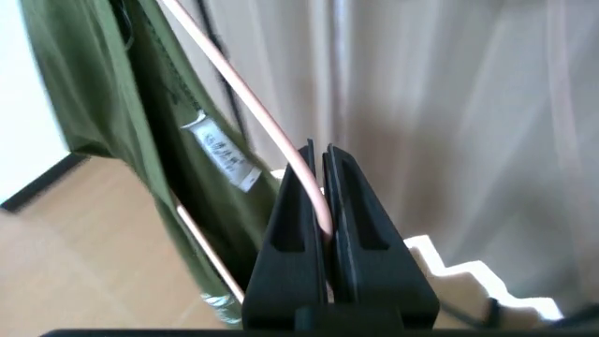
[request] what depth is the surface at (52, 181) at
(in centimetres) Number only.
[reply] 150.2
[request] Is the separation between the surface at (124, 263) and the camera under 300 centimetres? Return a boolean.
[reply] true
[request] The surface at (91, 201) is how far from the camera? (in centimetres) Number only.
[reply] 140.3
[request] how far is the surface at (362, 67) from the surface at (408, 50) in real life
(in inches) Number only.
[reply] 4.2
